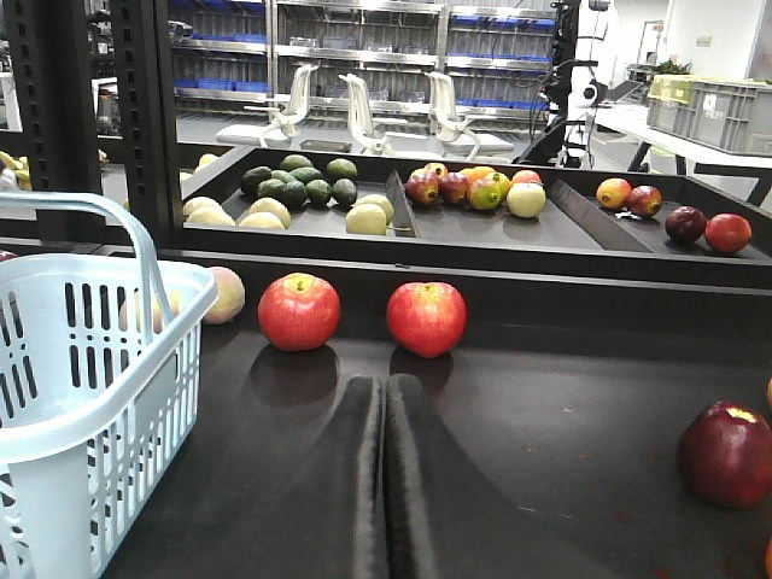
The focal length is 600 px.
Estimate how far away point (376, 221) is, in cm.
105.3
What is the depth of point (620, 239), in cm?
112.5
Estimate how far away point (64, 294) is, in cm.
56.5
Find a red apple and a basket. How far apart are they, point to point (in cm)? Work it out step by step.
Red apple: pixel (298, 308), depth: about 68.9 cm
Basket: pixel (79, 512), depth: about 36.3 cm
Offset across the image: about 13.4 cm
Depth offset = 68.9 - 36.3 = 32.6 cm
Distance = sqrt(offset across the image^2 + depth offset^2) = sqrt(13.4^2 + 32.6^2) = 35.2 cm
